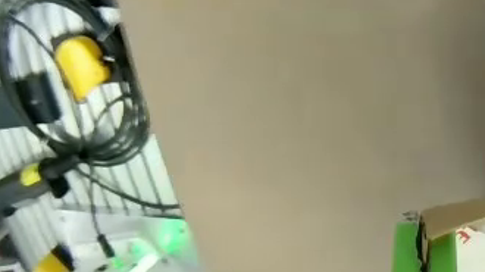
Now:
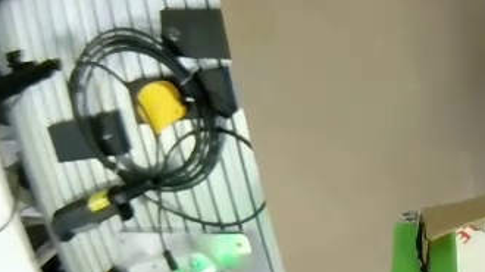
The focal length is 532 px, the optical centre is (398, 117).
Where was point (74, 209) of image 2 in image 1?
[9, 183]
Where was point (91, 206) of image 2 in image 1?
[24, 181]
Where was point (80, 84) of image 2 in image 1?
[2, 42]
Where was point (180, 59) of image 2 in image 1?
[100, 10]
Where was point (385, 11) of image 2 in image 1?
out of view
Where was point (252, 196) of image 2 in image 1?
hidden
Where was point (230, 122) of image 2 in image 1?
hidden
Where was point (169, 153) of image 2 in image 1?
[99, 121]
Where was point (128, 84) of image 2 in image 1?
[51, 41]
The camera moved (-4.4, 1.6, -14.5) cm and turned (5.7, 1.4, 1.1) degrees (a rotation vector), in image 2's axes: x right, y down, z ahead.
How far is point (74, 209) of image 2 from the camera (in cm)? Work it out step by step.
Same point in image 1: (9, 183)
Lens distortion: too large to triangulate
Depth ≈ 69.8 cm
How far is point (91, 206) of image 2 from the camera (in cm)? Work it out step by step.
Same point in image 1: (24, 181)
Lens distortion: too large to triangulate
Depth ≈ 68.0 cm
